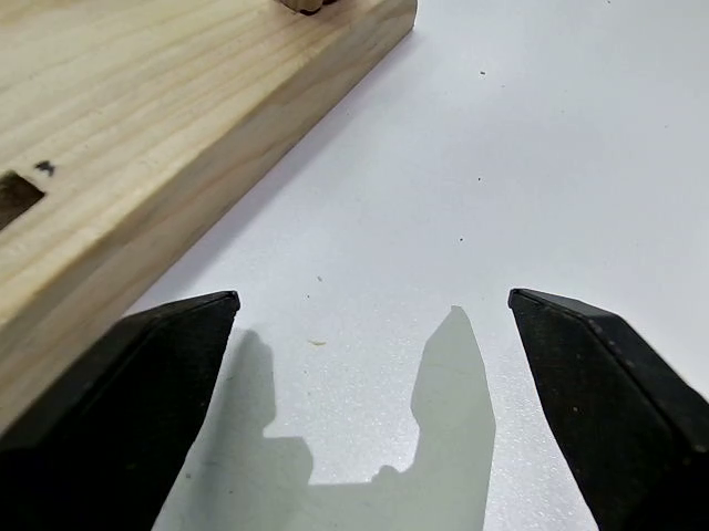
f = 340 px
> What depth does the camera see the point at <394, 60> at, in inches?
about 7.6 inches
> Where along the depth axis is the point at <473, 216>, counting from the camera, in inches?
about 5.8 inches
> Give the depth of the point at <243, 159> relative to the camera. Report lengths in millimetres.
about 131 millimetres
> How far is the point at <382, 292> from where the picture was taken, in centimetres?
about 12.8 centimetres
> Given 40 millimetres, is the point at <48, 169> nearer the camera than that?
no
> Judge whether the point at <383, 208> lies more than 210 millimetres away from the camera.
no
